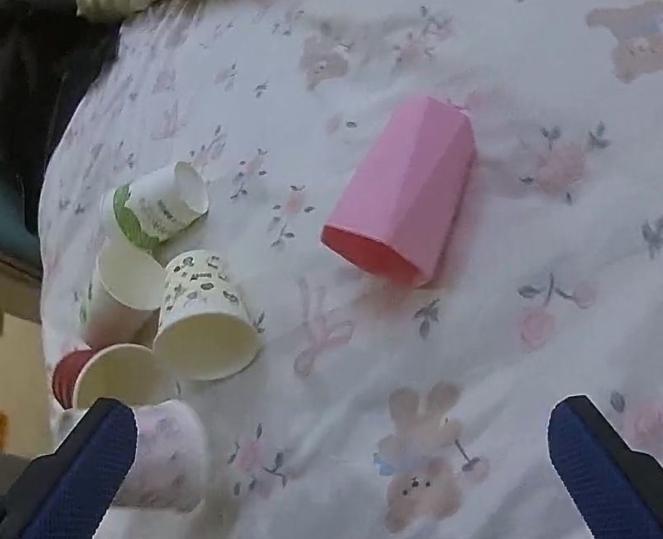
the surface at <336, 324> z-depth: 308 millimetres
the surface at <210, 51> z-depth: 558 millimetres
the surface at <184, 444> z-depth: 253 millimetres
the surface at <137, 286> z-depth: 397 millimetres
